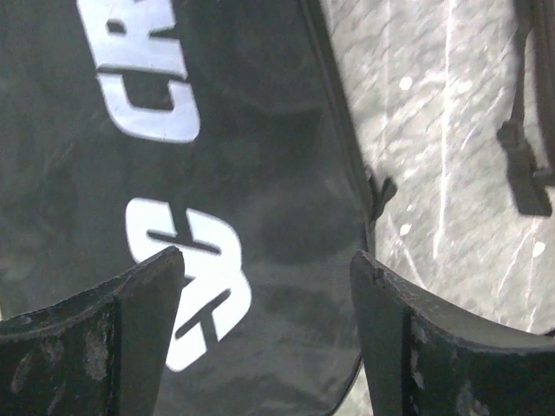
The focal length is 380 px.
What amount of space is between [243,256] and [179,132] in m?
0.086

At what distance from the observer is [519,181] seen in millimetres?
242

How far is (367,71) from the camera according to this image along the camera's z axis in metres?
0.226

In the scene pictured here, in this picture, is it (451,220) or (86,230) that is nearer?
(86,230)

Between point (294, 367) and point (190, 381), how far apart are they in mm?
74

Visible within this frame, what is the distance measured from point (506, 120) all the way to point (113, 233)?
0.852 feet

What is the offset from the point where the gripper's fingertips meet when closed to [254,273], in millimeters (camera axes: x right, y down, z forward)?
(-10, 24, 94)

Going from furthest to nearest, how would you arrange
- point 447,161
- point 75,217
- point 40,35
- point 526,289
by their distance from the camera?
point 526,289 → point 447,161 → point 75,217 → point 40,35

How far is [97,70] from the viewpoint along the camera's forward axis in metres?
0.206

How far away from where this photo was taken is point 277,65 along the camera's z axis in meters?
0.214

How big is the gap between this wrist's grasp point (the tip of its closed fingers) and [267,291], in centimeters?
10.4

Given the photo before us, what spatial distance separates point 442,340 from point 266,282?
187 millimetres

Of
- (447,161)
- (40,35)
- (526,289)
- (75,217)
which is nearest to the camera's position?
(40,35)

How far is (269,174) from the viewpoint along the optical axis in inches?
9.02

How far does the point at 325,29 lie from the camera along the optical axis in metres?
0.215

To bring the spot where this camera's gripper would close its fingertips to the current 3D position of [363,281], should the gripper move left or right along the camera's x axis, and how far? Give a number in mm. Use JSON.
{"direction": "right", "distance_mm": 33}

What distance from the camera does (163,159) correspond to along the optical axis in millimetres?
221

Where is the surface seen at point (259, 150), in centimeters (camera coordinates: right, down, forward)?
(-1.0, -3.4, 22.5)

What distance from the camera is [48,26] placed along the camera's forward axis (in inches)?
7.82

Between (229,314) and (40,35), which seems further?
(229,314)

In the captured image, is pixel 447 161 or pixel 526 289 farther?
pixel 526 289

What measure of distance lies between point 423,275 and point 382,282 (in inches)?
7.02

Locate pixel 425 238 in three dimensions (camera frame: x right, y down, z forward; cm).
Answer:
(10.2, 2.1, 25.7)

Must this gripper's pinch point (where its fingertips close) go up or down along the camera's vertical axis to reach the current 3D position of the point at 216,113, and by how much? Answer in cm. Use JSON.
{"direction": "up", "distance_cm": 7.3}

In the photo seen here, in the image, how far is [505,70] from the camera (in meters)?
0.236

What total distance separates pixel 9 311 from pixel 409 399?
0.815ft

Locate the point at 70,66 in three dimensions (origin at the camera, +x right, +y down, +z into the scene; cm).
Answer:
(-11.3, -7.8, 20.5)
